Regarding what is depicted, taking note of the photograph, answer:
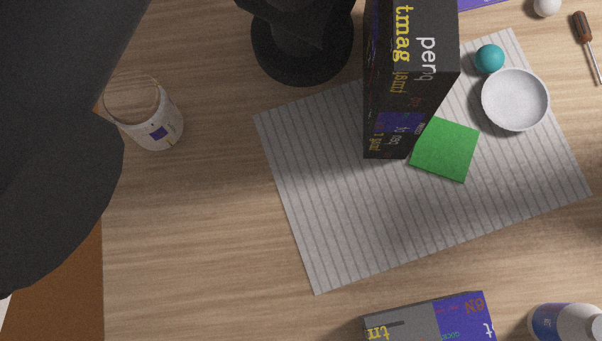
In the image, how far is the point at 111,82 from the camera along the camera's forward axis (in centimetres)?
59.8

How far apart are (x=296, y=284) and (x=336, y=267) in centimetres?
5.3

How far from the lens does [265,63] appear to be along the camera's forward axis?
688mm

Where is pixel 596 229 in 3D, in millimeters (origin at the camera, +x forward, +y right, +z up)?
(661, 363, -73)

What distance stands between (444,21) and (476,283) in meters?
0.349

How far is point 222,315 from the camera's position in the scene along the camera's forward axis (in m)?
0.649

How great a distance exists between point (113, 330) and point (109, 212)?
0.475 ft

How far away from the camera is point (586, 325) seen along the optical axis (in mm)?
517

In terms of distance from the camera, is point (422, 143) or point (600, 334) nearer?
point (600, 334)

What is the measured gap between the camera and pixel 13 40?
244mm

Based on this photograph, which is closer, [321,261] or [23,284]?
[23,284]

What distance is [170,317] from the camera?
0.650 m

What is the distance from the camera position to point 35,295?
1569 mm

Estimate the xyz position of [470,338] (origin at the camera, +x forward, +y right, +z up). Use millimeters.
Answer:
(570, 179, -177)

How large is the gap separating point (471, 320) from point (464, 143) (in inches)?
8.81

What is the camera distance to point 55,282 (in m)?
1.577

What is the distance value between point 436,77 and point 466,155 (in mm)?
270

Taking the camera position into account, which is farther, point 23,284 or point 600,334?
point 600,334

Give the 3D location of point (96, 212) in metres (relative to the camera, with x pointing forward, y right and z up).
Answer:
(0.324, -0.123, -0.025)

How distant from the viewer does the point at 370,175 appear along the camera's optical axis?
682 mm

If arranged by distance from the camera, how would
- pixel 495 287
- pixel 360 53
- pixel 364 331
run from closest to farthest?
pixel 364 331 → pixel 495 287 → pixel 360 53

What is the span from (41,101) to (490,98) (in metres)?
0.576

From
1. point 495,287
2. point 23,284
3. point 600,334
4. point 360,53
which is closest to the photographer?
point 23,284
